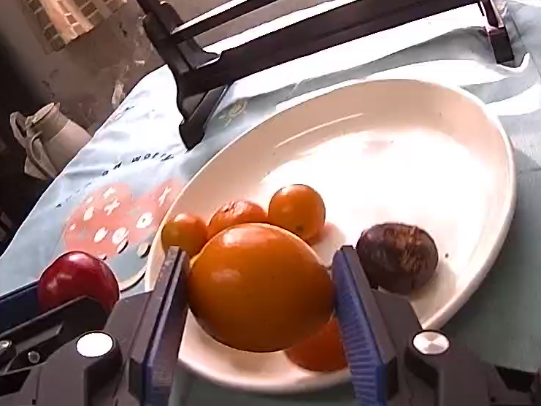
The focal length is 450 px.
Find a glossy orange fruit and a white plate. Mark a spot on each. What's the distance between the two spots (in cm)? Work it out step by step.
Glossy orange fruit: pixel (239, 211), depth ≈ 29.2 cm
White plate: pixel (389, 148), depth ≈ 32.5 cm
Difference in the image plane ≈ 11.6 cm
Depth difference = 32.5 - 29.2 = 3.3 cm
Total distance = sqrt(difference in the image plane^2 + depth difference^2) = sqrt(11.6^2 + 3.3^2) = 12.1 cm
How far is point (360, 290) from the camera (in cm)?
9.6
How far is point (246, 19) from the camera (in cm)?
116.3
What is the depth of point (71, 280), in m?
0.181
